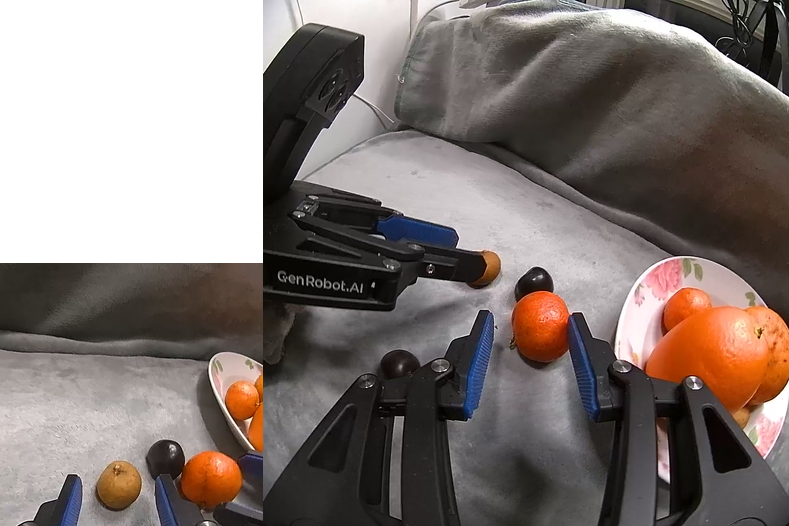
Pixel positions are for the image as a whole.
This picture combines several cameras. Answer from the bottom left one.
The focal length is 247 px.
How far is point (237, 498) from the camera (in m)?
0.170
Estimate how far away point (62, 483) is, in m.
0.137
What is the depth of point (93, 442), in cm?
16.2
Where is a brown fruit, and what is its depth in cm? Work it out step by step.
Pixel: (119, 485)
Edges: (101, 503), (136, 468)
Span in pixels = √((136 - 101)² + (503 - 468)²) = 49 px
True span ≈ 2.8 cm
Depth = focal length · true span / span in pixels = 247 · 2.8 / 49 = 14.1 cm
